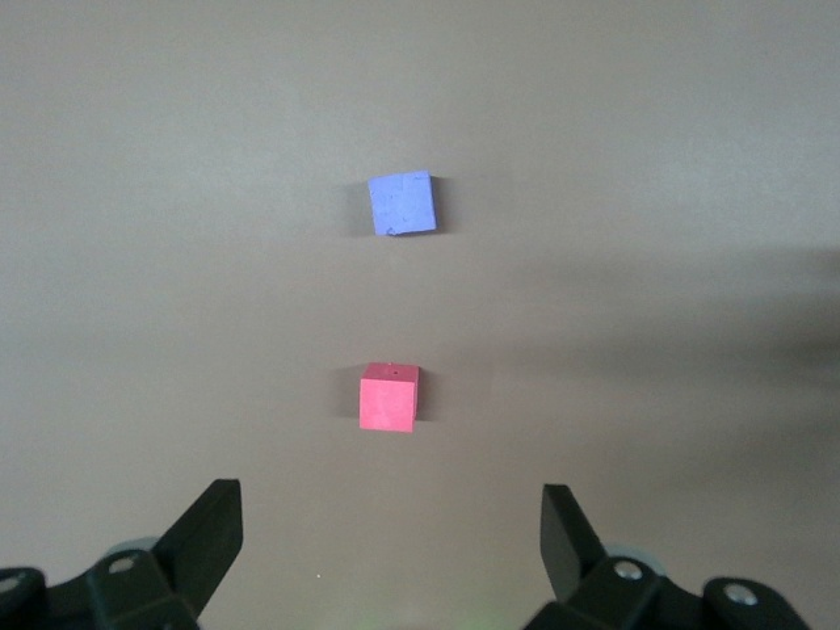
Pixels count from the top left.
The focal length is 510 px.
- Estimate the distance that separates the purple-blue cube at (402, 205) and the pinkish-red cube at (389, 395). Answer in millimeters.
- ~204 millimeters
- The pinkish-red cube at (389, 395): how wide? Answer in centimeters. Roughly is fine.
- ~6 centimeters
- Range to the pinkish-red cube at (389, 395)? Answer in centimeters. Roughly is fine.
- ~56 centimeters
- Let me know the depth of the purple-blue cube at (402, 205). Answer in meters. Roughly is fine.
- ~0.52 meters
